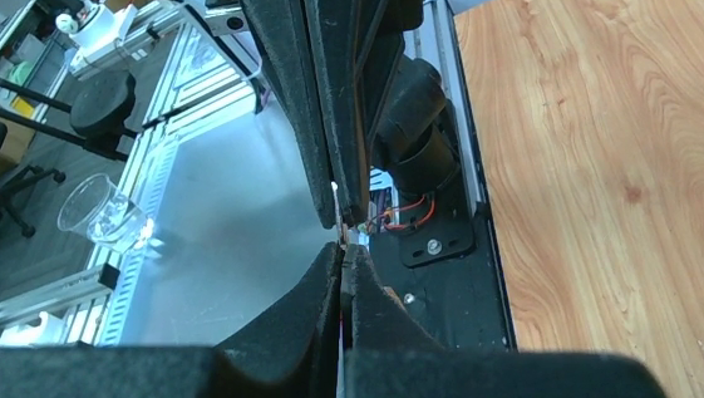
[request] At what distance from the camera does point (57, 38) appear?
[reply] ~426 centimeters
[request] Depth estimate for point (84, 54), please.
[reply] ~127 centimeters
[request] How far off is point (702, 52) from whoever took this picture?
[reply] ~46 centimeters
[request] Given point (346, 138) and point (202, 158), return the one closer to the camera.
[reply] point (346, 138)
